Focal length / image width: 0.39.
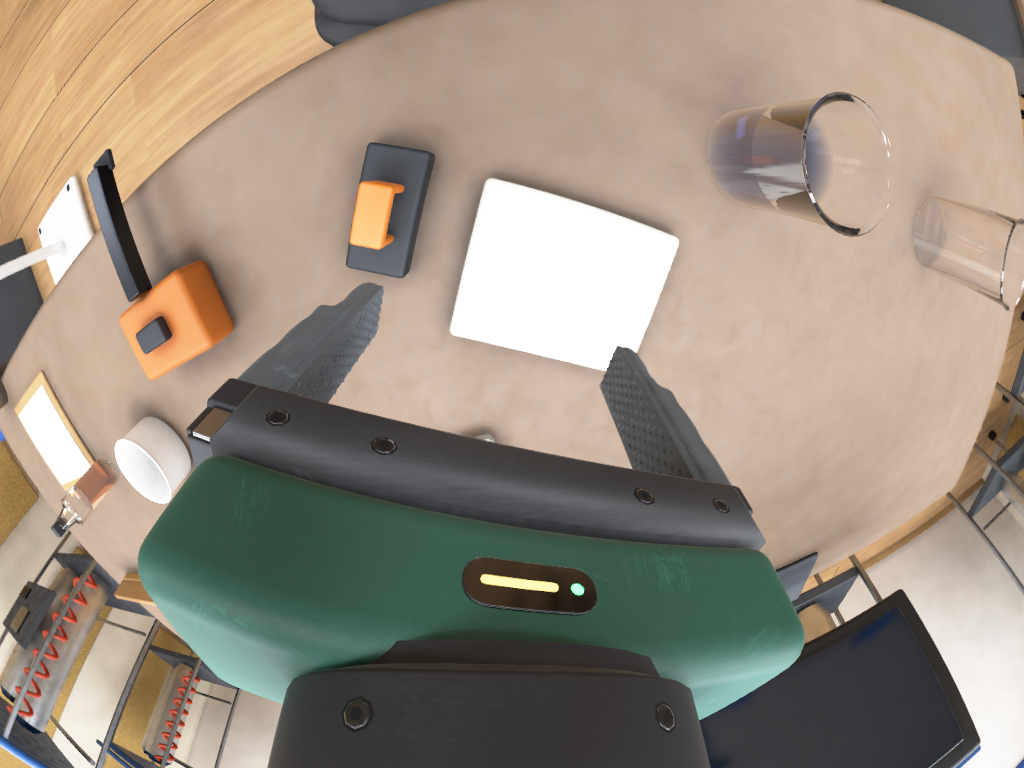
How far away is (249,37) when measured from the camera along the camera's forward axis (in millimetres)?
685

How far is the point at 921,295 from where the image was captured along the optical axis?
319 mm

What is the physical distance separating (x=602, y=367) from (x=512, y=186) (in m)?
0.167

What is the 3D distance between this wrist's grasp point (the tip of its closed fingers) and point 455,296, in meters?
0.156

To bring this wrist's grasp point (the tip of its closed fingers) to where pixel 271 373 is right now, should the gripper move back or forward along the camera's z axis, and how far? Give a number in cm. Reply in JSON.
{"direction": "back", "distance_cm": 9.4}

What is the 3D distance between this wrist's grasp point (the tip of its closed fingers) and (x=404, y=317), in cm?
17.5

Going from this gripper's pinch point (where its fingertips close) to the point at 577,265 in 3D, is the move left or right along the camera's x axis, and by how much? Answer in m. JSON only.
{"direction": "right", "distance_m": 0.057}

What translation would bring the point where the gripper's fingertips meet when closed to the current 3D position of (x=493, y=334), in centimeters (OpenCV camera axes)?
(-0.8, -1.9, 14.0)

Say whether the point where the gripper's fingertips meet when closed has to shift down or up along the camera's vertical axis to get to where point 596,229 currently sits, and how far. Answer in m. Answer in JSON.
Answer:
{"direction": "up", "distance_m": 0.095}

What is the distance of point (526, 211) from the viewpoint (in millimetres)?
277

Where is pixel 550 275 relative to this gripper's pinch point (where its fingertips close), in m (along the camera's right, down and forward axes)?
(0.036, -0.062, 0.117)

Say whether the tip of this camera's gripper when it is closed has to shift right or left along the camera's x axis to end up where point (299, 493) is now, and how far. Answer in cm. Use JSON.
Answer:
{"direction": "left", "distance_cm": 2.4}

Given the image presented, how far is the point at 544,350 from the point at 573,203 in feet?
0.399

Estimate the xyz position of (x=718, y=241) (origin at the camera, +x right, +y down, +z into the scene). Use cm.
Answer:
(18.0, -12.4, 30.4)

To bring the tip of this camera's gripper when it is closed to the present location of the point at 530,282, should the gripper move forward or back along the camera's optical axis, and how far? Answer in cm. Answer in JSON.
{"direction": "forward", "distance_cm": 12.0}

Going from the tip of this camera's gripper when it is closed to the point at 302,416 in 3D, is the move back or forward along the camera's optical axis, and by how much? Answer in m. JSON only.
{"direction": "back", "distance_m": 0.118}

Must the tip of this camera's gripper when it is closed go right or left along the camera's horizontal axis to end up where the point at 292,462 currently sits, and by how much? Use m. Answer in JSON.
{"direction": "left", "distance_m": 0.028}

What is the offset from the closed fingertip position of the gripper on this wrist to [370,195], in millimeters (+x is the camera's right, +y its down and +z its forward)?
(-84, -100, 45)

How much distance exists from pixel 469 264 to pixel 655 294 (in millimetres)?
151

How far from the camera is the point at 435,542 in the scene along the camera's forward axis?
52mm
